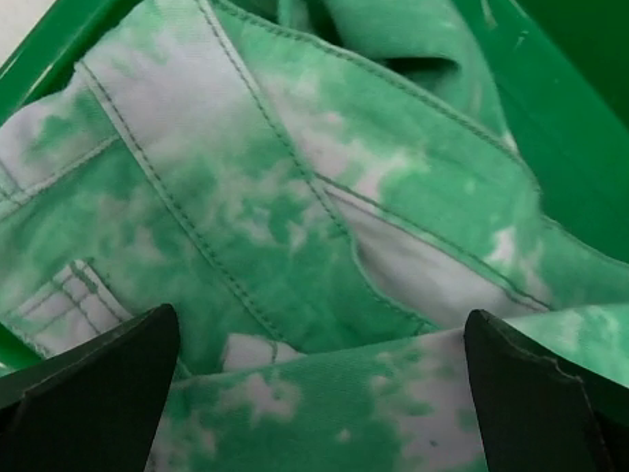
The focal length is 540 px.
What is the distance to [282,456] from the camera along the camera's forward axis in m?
0.14

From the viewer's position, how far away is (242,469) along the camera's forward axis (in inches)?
5.62

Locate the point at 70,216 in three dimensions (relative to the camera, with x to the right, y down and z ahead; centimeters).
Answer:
(-6.3, -0.5, 14.2)

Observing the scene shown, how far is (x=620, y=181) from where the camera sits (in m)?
0.26

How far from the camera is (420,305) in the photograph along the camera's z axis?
0.16 metres

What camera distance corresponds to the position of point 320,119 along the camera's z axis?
0.15 m

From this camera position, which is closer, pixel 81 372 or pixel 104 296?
pixel 81 372

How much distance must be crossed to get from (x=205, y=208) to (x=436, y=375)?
7.8 cm

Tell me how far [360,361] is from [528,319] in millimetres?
51

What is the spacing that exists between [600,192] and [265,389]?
0.21m

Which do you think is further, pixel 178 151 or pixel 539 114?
pixel 539 114

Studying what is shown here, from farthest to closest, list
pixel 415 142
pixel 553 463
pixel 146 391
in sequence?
pixel 415 142
pixel 146 391
pixel 553 463

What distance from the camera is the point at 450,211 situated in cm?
15.4

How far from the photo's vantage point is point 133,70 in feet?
0.46

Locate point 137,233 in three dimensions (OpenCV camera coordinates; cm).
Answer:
(-4.7, -0.1, 14.5)

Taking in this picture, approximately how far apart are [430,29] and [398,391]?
105 millimetres

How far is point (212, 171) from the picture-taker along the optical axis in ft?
0.47

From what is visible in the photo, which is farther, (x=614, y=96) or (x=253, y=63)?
(x=614, y=96)

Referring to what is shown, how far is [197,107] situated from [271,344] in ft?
0.22

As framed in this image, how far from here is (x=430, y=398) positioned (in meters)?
0.14

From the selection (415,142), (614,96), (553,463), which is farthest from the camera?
(614,96)

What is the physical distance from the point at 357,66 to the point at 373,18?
0.077 feet

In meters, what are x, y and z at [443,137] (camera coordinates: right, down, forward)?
(0.038, -0.029, 0.155)
